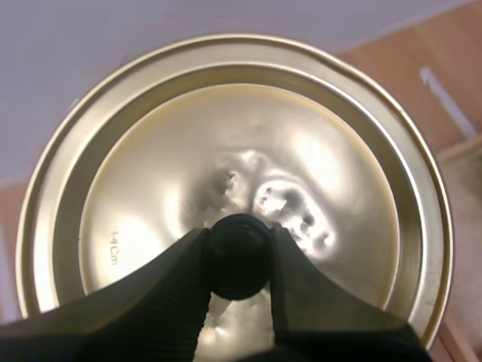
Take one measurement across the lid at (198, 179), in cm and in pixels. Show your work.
True size ≈ 18.7 cm
Edge pixels: (37, 166), (446, 199)
Size in pixels = √((446 − 37)² + (199 − 166)²) = 410 px
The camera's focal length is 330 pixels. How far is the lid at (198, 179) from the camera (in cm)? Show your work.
Distance from the camera = focal length × true size ÷ size in pixels = 330 × 18.7 ÷ 410 = 15.1 cm
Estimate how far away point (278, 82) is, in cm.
16.4
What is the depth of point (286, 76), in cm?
16.0
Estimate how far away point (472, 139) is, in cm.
29.9
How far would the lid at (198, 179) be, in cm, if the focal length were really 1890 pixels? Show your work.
Distance from the camera = focal length × true size ÷ size in pixels = 1890 × 18.7 ÷ 410 = 86.2 cm
